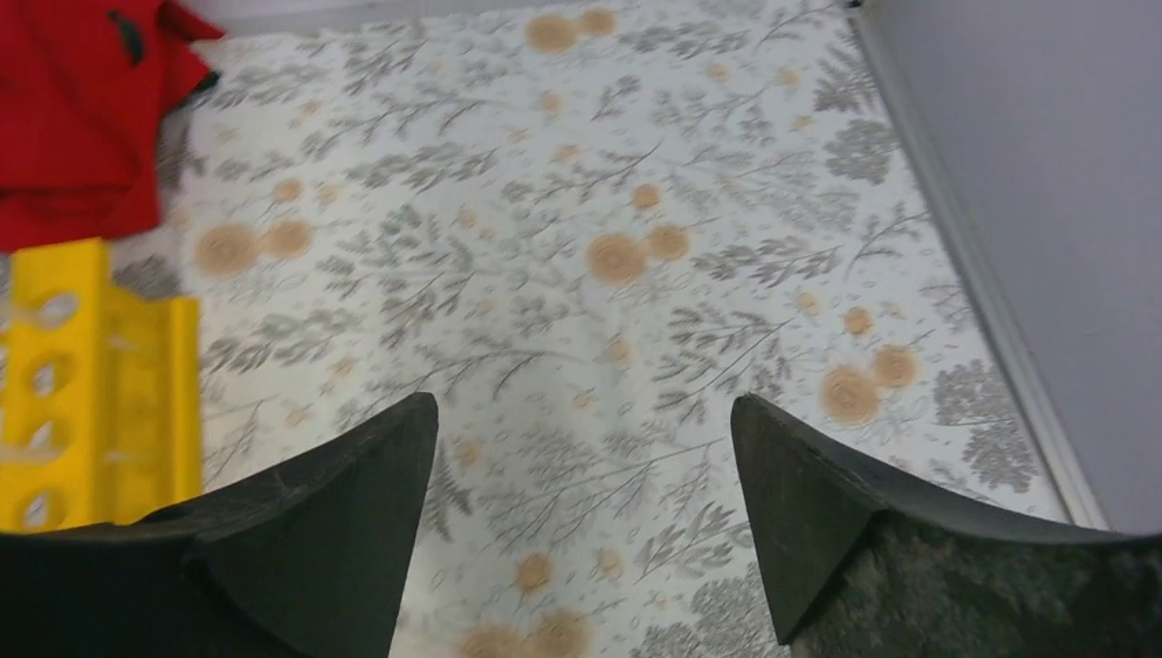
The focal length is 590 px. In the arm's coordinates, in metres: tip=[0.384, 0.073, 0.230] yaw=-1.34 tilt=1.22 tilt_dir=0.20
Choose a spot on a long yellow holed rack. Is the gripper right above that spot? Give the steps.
Long yellow holed rack: pixel (103, 421)
Spot straight below the gripper: (562, 490)
Offset right in the picture ≈ -0.217 m
Offset up in the picture ≈ 0.022 m
Picture right, in the arm's axes = (cos(yaw), sin(yaw)) = (cos(-1.34), sin(-1.34)) = (0.229, -0.973)
Picture up, in the arm's axes = (-sin(yaw), cos(yaw)) = (0.973, 0.229)
Move = offset right × picture right + offset up × picture up = -0.217 × (0.229, -0.973) + 0.022 × (0.973, 0.229) = (-0.028, 0.216) m
Goal = tip + move = (0.384, 0.073) + (-0.028, 0.216) = (0.356, 0.289) m
Distance to move = √((-0.028)² + 0.216²) = 0.218 m
Lined up (within 0.02 m)? 0.218 ≥ 0.02, so no
